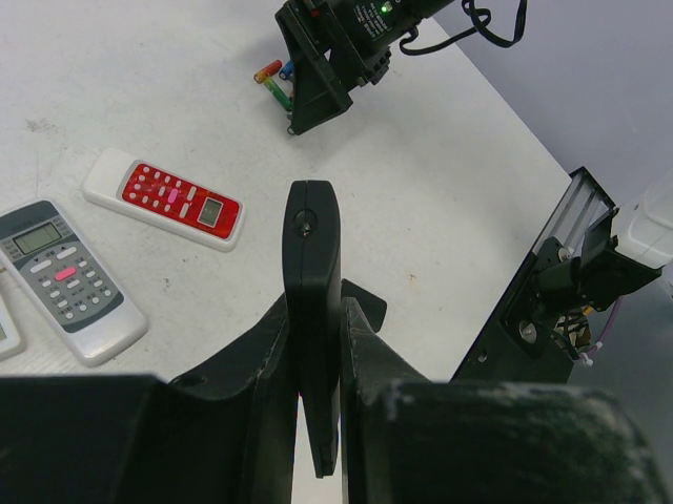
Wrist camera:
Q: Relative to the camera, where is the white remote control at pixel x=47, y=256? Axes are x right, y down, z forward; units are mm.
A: (-213, 0, 304)
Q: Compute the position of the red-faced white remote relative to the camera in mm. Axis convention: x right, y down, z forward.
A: (-180, -62, 348)
